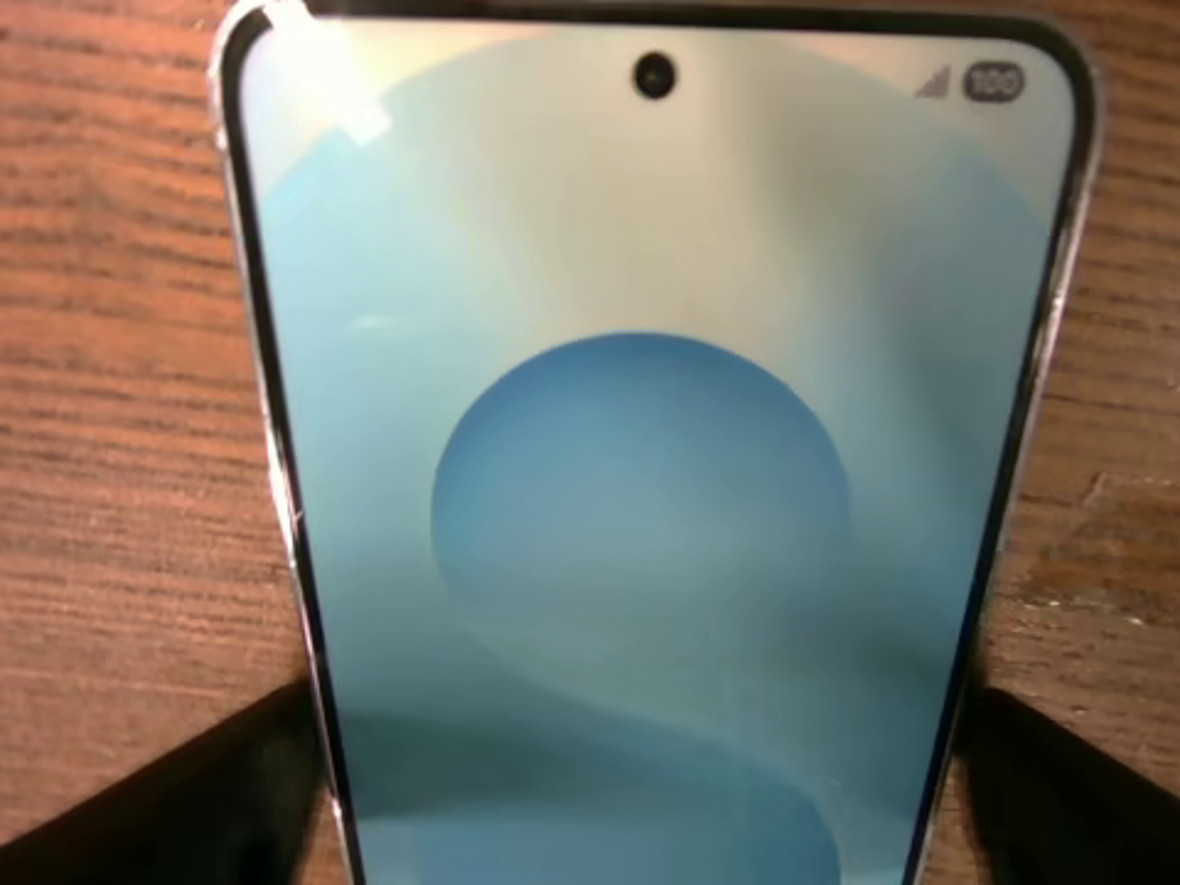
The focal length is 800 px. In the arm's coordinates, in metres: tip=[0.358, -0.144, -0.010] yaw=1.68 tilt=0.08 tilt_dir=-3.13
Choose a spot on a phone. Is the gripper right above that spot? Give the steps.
Phone: pixel (660, 242)
Where the gripper would land: (650, 727)
Offset right in the image ≈ 0.000 m
Offset up in the image ≈ 0.057 m
Image right, in the arm's axes = (cos(yaw), sin(yaw)) = (cos(1.68), sin(1.68)) = (-0.109, 0.994)
Image up, in the arm's axes = (-sin(yaw), cos(yaw)) = (-0.994, -0.109)
Move = offset right × image right + offset up × image up = 0.000 × (-0.109, 0.994) + 0.057 × (-0.994, -0.109) = (-0.057, -0.006) m
New position = tip + move = (0.358, -0.144) + (-0.057, -0.006) = (0.301, -0.150) m
Distance to move = √((-0.057)² + (-0.006)²) = 0.057 m
Lined up (within 0.02 m)? 0.057 ≥ 0.02, so no
